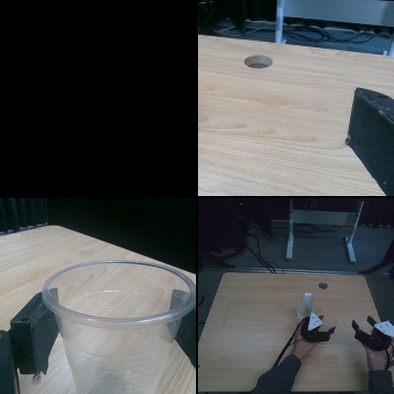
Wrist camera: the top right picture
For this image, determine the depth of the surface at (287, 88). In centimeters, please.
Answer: 37.9 cm
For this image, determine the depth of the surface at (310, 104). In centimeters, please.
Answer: 35.3 cm
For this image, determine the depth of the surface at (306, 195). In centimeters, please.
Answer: 23.9 cm
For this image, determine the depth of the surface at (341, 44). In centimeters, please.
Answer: 198.1 cm
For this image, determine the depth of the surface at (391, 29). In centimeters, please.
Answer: 213.5 cm
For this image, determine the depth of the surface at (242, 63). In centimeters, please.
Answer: 43.1 cm
